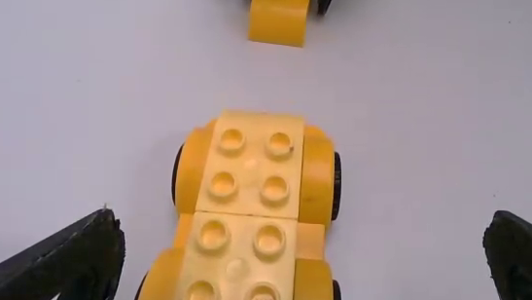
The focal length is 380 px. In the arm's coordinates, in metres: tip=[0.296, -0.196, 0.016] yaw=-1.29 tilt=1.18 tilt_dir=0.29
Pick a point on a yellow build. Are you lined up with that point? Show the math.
Yellow build: at (257, 176)
Spot straight below the gripper: (302, 257)
Gap right in the picture ≈ -0.015 m
Gap up in the picture ≈ 0.025 m
Picture right, in the arm's axes = (cos(yaw), sin(yaw)) = (cos(-1.29), sin(-1.29)) = (0.277, -0.961)
Picture up, in the arm's axes = (-sin(yaw), cos(yaw)) = (0.961, 0.277)
Move = gap right * picture right + gap up * picture up = -0.015 * (0.277, -0.961) + 0.025 * (0.961, 0.277) = (0.020, 0.021) m
Goal = tip + move = (0.296, -0.196) + (0.020, 0.021) = (0.316, -0.175) m
Distance to move = sqrt(0.020^2 + 0.021^2) = 0.029 m
Lined up (within 0.02 m)? 0.029 >= 0.02, so no
